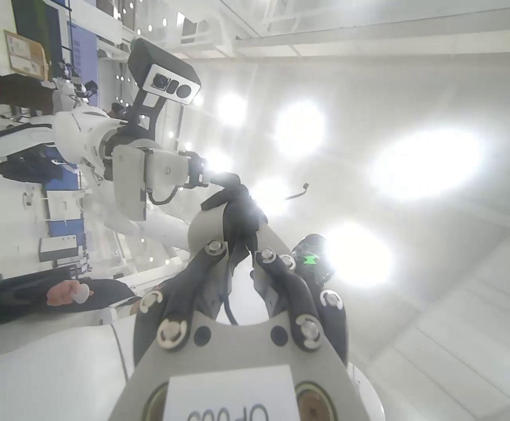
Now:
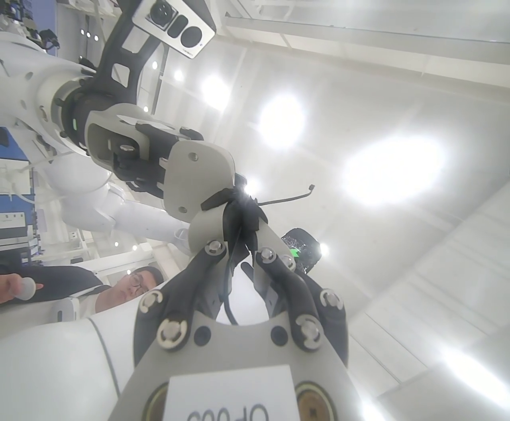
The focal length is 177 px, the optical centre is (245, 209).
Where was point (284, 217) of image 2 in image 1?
[312, 224]
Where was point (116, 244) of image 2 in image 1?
[151, 259]
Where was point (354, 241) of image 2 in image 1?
[393, 245]
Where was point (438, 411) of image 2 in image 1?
out of view
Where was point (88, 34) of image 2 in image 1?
[122, 78]
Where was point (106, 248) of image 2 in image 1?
[143, 264]
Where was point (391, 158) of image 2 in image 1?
[426, 150]
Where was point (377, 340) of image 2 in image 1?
[435, 361]
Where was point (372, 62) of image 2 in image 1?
[390, 54]
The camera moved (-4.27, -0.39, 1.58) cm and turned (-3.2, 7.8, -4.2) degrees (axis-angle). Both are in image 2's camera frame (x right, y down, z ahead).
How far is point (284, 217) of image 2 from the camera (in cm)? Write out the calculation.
In image 1: (312, 224)
Lens distortion: small
Corrected for the turn = (312, 224) rotated by (3.2, -7.8, 4.2) degrees = (285, 217)
Parallax in x = 285 - 284 = 1 px, too small to triangulate
Depth by eye ≈ 513.3 cm
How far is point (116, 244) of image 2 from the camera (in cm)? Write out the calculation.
In image 1: (151, 259)
Lens distortion: small
Corrected for the turn = (151, 259) rotated by (3.2, -7.8, 4.2) degrees = (116, 244)
Parallax in x = 116 - 116 = 0 px, too small to triangulate
Depth by eye ≈ 567.8 cm
